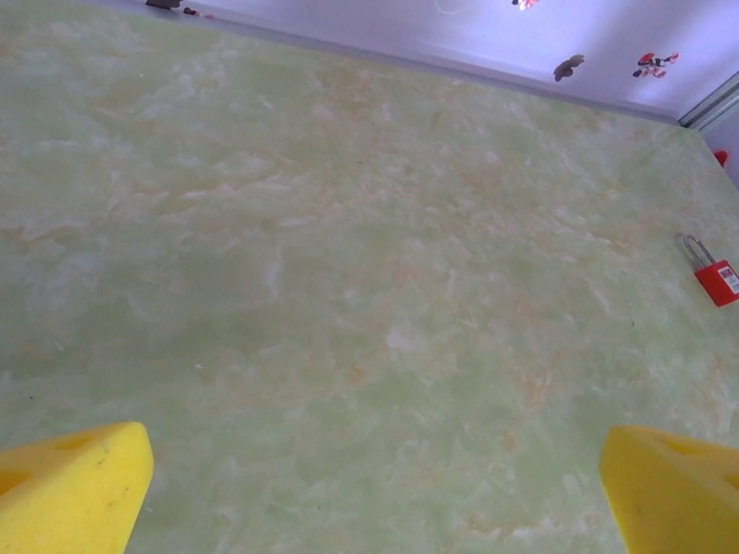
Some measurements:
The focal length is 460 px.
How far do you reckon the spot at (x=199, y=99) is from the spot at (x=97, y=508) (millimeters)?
approximately 351 millimeters
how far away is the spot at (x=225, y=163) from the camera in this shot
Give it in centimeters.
approximately 34.4 centimeters
